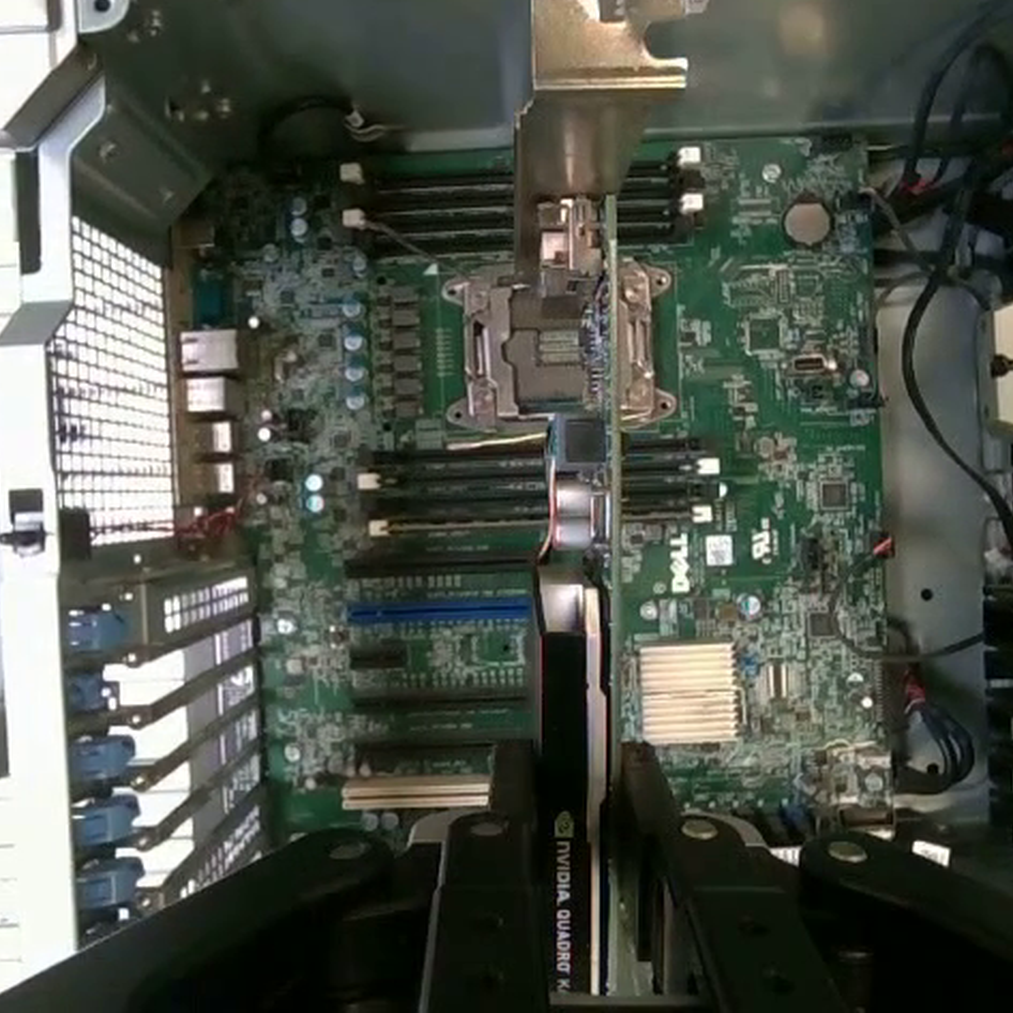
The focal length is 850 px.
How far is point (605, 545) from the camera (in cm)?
15.9
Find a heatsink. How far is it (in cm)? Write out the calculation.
Location: (688, 679)
Endpoints: (689, 643), (689, 742)
Apparent size = 742 - 643 = 99 px
Physical size ≈ 4.4 cm
Depth = focal length * physical size / apparent size = 850 * 4.4 / 99 = 37.8 cm
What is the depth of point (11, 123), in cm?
23.8
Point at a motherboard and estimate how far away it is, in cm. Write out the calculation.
Location: (388, 493)
Endpoints: (210, 504), (878, 475)
Apparent size = sqrt((878 - 210)^2 + (504 - 475)^2) = 669 px
Physical size ≈ 29.7 cm
Depth = focal length * physical size / apparent size = 850 * 29.7 / 669 = 37.7 cm
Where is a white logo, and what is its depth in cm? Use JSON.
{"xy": [677, 542], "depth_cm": 38.1}
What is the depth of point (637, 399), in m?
0.375
